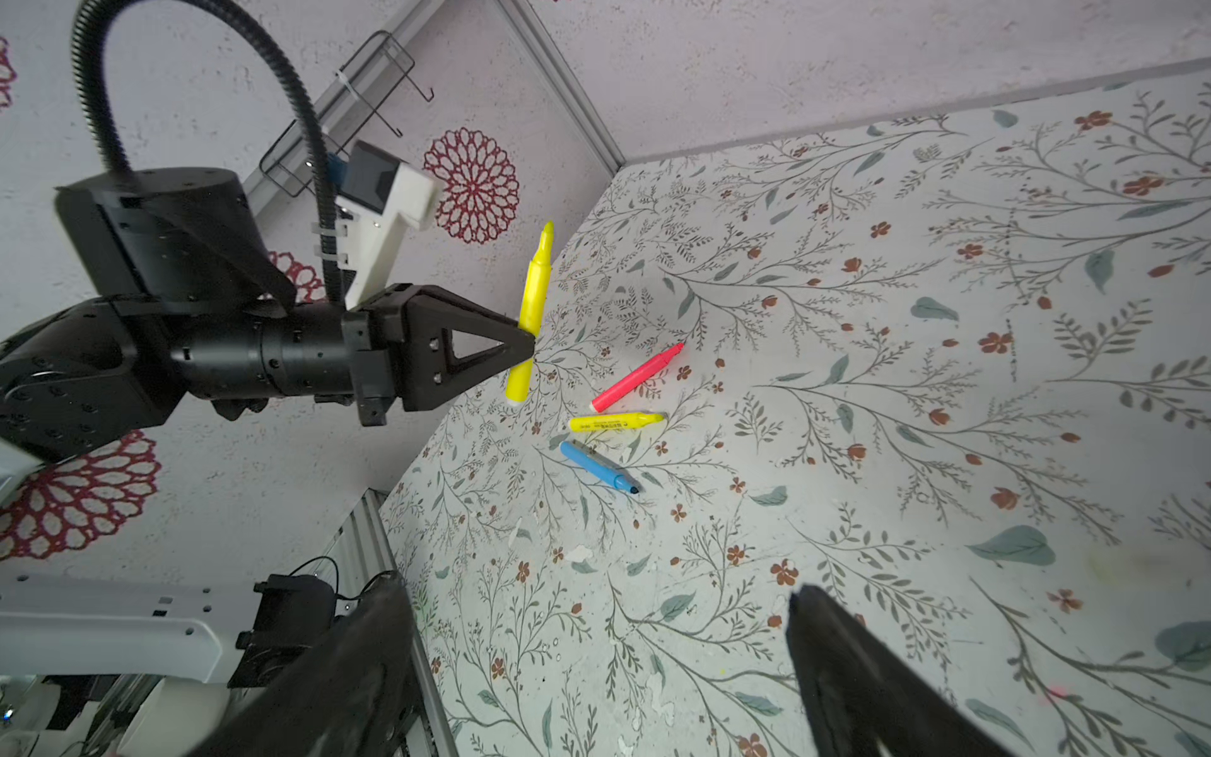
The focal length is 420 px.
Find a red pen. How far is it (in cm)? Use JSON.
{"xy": [636, 379], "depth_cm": 45.9}
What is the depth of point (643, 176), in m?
0.717
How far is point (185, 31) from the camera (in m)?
0.494
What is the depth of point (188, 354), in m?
0.240
